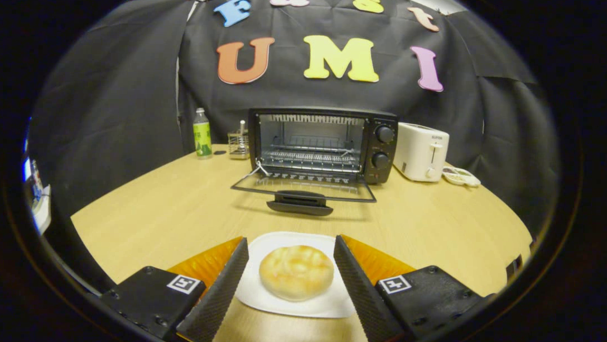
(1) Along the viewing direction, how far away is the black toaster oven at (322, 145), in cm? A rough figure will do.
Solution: The camera is 54 cm from the black toaster oven at (322, 145).
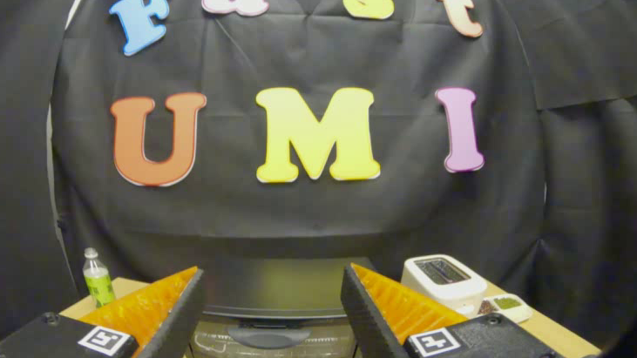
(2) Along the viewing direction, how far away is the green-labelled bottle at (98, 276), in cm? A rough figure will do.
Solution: The camera is 41 cm from the green-labelled bottle at (98, 276).
